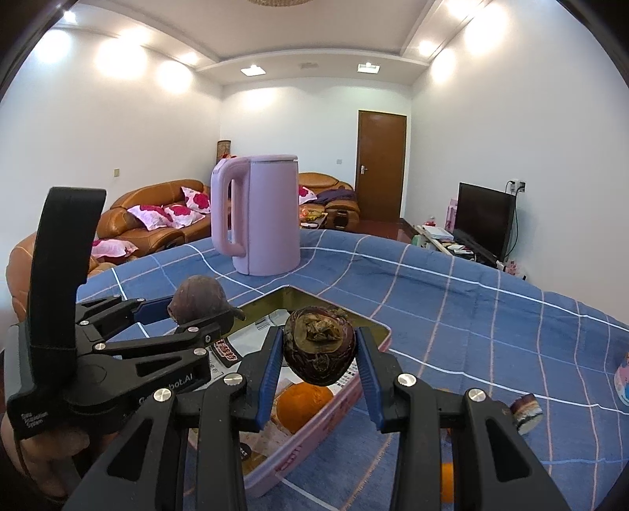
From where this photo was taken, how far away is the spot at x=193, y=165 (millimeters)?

Looks like 3253 mm.

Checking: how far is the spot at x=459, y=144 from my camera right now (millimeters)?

It's about 1937 mm away.

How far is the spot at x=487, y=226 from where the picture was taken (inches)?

Roughly 54.2 in.

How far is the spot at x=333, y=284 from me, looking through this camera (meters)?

About 0.405 m.

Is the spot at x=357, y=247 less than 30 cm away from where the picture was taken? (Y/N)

N

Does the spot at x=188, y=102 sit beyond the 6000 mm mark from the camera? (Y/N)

N

